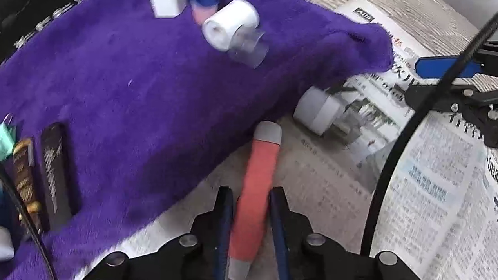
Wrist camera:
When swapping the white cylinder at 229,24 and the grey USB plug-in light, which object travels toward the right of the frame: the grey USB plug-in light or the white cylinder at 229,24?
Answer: the white cylinder
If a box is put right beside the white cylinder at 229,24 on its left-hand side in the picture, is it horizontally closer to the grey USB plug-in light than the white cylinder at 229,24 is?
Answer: no
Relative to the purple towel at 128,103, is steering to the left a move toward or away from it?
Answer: toward
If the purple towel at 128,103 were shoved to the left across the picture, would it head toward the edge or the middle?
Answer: the edge
